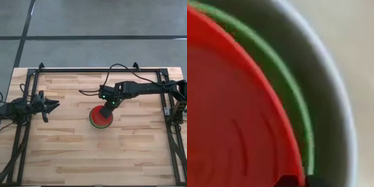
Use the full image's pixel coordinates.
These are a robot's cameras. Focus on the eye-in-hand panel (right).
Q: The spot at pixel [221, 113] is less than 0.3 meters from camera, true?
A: Yep.
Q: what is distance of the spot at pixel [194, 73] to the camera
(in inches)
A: Looks like 5.7 inches.
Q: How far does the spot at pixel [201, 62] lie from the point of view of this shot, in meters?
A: Estimated at 0.143 meters.
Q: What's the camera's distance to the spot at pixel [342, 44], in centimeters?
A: Roughly 20.9 centimeters.
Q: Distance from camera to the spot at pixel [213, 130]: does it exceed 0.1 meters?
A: Yep.
